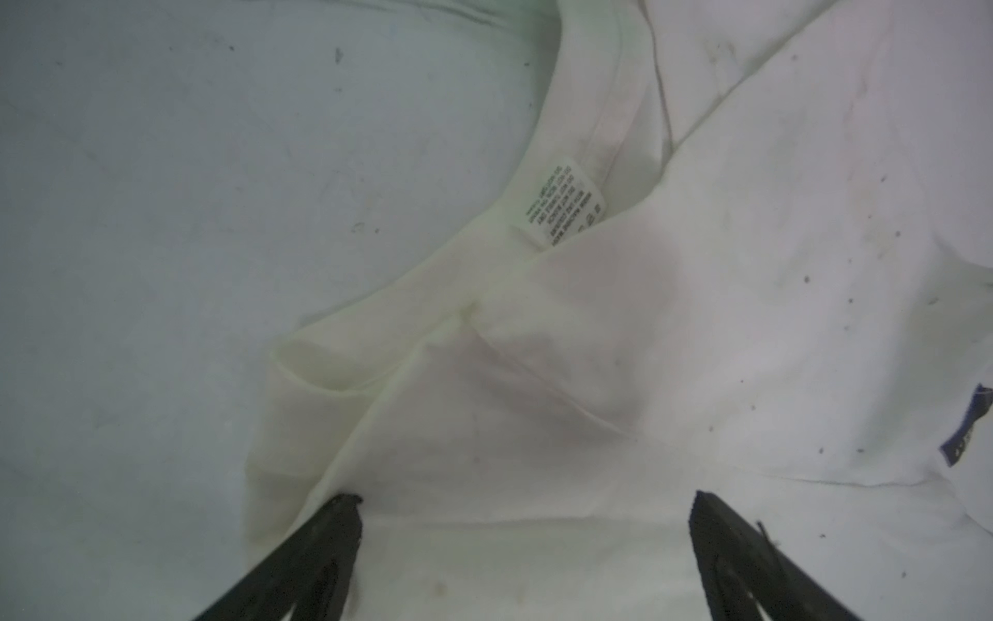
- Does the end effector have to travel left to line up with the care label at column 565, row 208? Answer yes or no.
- no
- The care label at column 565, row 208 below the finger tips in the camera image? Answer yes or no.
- no
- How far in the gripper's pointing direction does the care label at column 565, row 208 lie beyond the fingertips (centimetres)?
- 4.8 cm
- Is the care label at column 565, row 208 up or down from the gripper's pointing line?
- up
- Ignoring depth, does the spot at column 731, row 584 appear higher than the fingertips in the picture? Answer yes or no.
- no
